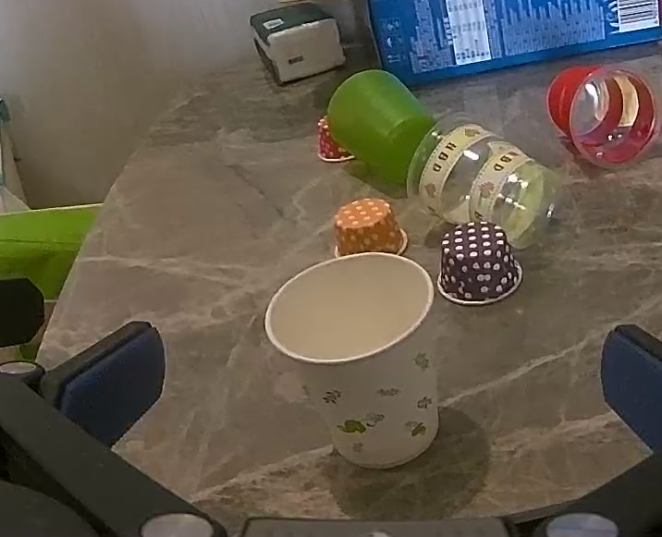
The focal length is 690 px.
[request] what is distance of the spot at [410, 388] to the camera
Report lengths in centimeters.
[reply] approximately 27.9 cm
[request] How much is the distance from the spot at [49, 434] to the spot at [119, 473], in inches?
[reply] approximately 0.5 in
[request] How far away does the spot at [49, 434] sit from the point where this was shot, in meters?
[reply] approximately 0.077 m
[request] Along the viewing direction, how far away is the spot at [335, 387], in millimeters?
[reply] approximately 274 mm
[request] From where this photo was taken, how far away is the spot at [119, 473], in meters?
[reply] approximately 0.071 m
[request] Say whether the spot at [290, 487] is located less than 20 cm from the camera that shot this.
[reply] no
